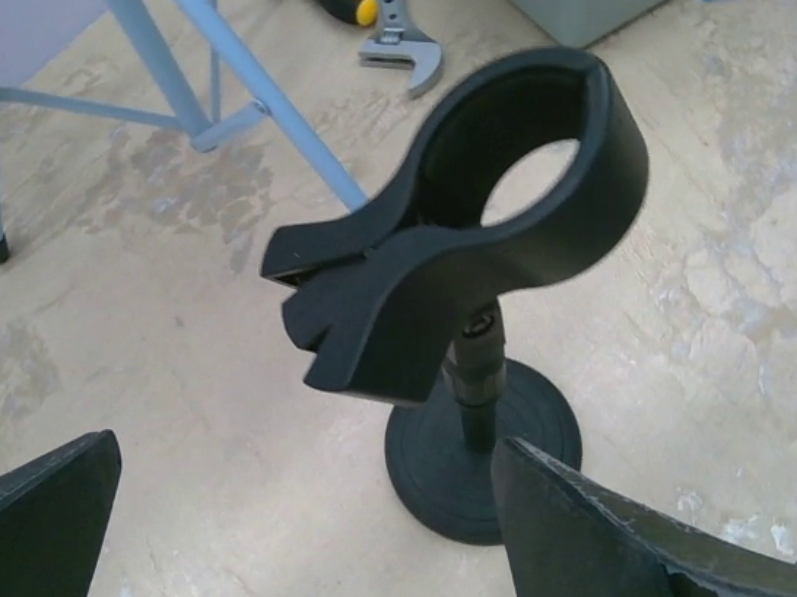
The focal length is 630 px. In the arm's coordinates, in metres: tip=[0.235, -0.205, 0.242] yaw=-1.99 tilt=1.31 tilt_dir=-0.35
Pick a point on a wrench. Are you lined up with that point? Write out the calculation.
Wrench: pixel (406, 57)
Going straight down, the gripper lands at: (427, 569)
Gap right in the image: about 0.011 m (as if seen from straight overhead; perspective puts the point's pixel left of the landing spot)
Gap up in the image: about 0.369 m
Image right, in the arm's axes = (cos(yaw), sin(yaw)) = (cos(-1.99), sin(-1.99)) = (-0.407, -0.913)
Image up, in the arm's axes = (-sin(yaw), cos(yaw)) = (0.913, -0.407)
Move = gap right * image right + gap up * image up = 0.011 * (-0.407, -0.913) + 0.369 * (0.913, -0.407) = (0.332, -0.160) m
Target = tip + move = (0.235, -0.205) + (0.332, -0.160) = (0.567, -0.365) m
Distance to move = sqrt(0.332^2 + (-0.160)^2) = 0.369 m
Lined up (within 0.02 m)? 0.369 >= 0.02, so no
